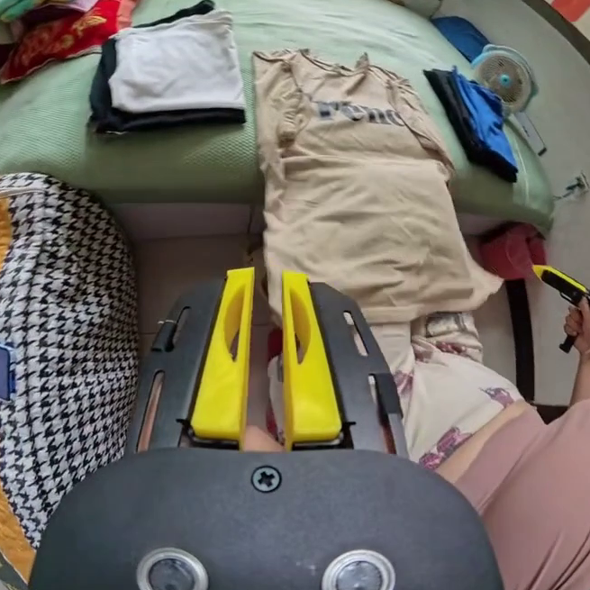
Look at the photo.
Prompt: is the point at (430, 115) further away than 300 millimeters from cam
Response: yes

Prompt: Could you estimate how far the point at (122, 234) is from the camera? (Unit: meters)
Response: 0.581 meters

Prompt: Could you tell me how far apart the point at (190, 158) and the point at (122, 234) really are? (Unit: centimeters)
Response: 33.3 centimeters

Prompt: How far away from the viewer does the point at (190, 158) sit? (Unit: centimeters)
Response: 41.9 centimeters

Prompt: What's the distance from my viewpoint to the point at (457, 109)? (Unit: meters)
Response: 0.553 meters

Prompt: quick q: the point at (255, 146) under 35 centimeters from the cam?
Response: no

